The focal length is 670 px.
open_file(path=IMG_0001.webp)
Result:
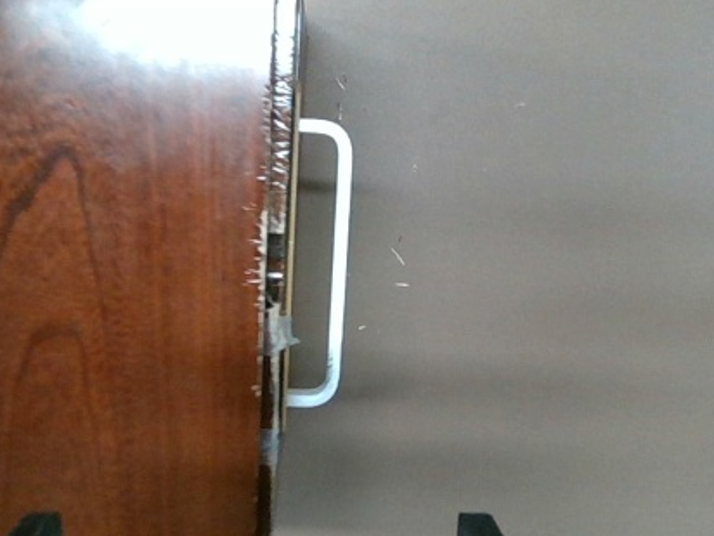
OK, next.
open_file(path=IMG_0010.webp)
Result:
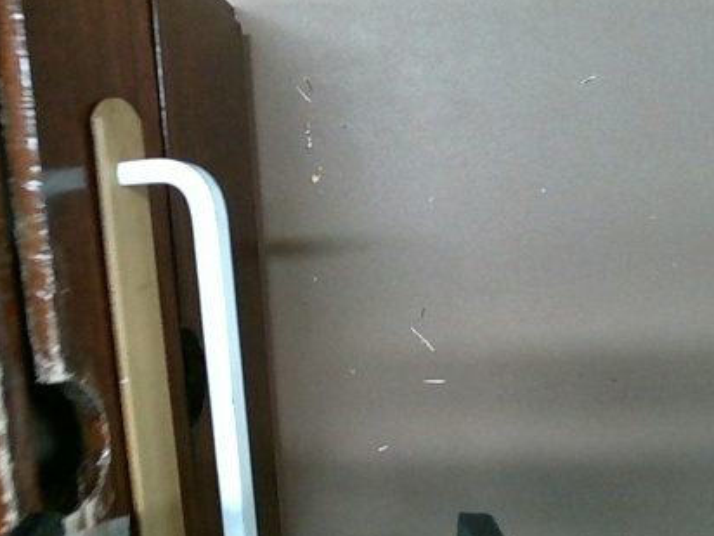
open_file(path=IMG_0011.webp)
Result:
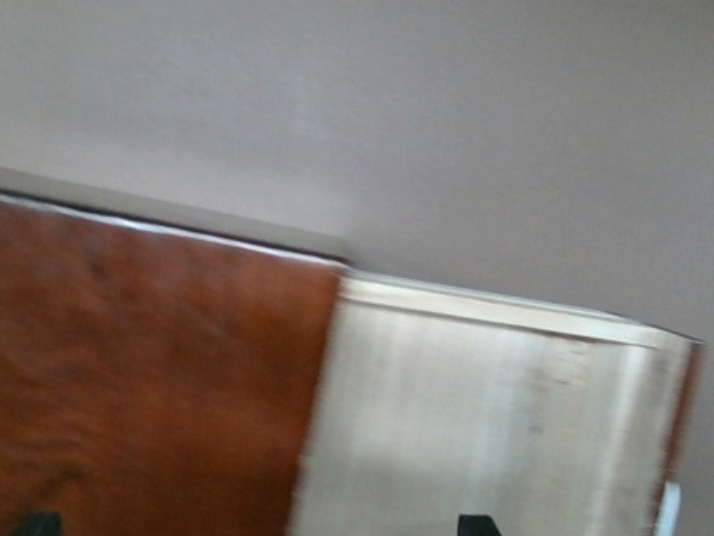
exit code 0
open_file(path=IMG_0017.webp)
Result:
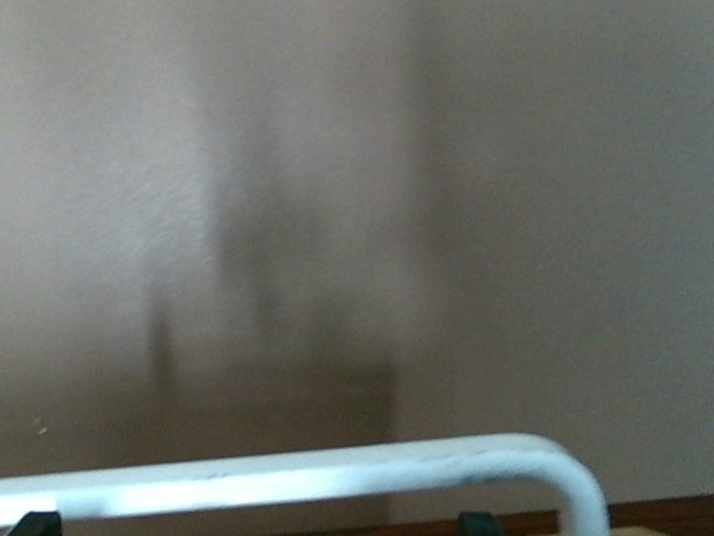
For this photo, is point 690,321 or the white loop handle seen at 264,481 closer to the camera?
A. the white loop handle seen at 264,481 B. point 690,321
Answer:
A
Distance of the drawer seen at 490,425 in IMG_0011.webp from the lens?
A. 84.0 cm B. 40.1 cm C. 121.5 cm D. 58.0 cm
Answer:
B
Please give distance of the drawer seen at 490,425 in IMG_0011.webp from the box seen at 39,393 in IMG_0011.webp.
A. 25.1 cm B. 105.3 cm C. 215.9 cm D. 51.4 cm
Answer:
A
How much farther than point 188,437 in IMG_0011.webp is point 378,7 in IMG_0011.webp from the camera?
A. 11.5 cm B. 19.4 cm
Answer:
B
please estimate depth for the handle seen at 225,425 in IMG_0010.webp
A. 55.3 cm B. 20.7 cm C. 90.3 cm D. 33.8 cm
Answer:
B
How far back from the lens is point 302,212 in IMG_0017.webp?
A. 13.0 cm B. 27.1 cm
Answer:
B
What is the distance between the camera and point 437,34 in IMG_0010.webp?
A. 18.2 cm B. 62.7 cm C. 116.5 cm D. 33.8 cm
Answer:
D
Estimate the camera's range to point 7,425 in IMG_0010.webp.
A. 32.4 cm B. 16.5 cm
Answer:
B
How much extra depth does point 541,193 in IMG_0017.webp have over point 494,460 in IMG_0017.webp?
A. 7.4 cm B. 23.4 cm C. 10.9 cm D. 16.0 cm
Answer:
C
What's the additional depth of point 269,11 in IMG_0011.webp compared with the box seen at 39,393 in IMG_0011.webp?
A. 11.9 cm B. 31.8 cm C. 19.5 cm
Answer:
C
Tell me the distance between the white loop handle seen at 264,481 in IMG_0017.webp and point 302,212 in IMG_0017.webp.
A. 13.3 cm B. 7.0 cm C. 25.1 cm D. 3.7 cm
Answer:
A
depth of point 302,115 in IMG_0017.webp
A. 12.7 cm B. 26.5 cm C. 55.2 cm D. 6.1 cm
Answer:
B
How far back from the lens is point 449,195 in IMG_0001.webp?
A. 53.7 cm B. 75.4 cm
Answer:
A
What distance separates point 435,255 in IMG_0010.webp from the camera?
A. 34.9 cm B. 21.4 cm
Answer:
A
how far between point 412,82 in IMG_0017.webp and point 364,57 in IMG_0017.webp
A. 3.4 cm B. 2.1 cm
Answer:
B
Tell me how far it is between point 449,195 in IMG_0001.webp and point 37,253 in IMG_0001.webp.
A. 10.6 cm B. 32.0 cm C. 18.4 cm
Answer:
B
